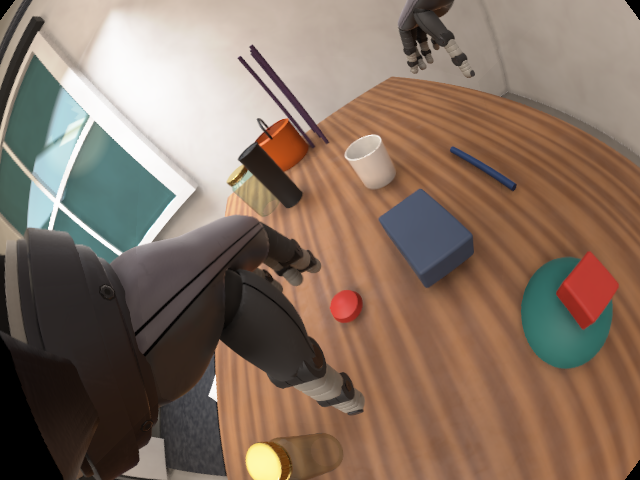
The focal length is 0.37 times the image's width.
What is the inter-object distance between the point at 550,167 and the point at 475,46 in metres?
1.887

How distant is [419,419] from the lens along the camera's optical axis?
22.0 centimetres

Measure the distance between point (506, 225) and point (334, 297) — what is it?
1.046 ft

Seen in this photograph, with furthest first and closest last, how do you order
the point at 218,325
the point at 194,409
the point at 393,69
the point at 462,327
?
the point at 194,409 > the point at 393,69 > the point at 462,327 > the point at 218,325

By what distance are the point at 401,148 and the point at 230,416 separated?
758mm

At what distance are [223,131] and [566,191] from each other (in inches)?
61.71

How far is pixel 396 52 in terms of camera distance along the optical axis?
1156mm

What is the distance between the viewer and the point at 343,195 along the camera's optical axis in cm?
57.8

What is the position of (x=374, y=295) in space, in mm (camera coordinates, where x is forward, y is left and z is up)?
(374, -91, -92)

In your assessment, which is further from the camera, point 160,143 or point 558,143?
point 160,143

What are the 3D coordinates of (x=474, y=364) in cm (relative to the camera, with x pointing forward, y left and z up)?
(22.4, -19.8, -15.9)

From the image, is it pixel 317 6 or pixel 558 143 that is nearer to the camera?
pixel 558 143

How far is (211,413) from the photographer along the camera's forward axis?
49.39 inches

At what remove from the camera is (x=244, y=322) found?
70mm

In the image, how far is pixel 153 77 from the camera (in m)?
0.896

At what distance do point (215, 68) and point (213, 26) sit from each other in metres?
0.276

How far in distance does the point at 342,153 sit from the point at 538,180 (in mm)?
562

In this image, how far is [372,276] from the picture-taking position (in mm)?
398

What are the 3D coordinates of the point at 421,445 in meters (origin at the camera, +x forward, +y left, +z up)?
(0.195, -0.129, -0.261)

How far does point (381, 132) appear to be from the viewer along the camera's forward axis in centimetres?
65.7

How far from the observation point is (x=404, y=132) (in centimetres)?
59.0

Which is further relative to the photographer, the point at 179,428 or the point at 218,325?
the point at 179,428

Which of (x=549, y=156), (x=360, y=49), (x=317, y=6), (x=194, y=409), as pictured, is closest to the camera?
(x=549, y=156)
